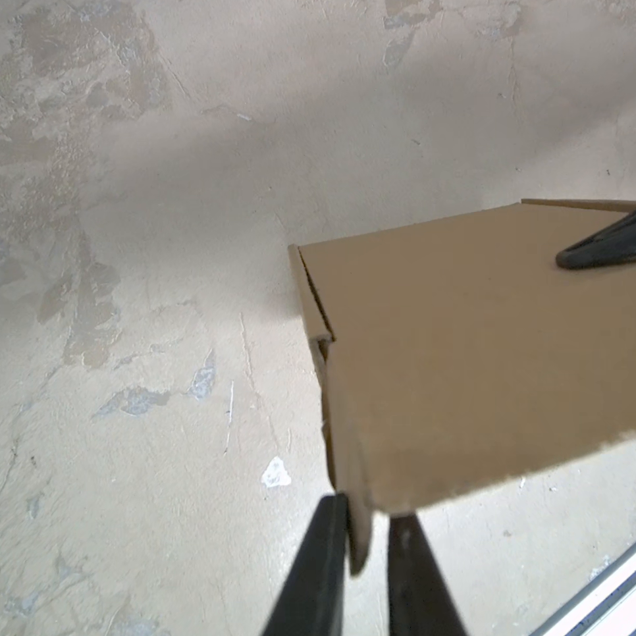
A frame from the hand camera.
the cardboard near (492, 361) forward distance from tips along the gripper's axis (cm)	1.8
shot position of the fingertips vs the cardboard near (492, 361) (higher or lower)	lower
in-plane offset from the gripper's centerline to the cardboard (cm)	3.0 to the right and 2.5 up
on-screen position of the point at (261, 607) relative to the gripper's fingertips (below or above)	below
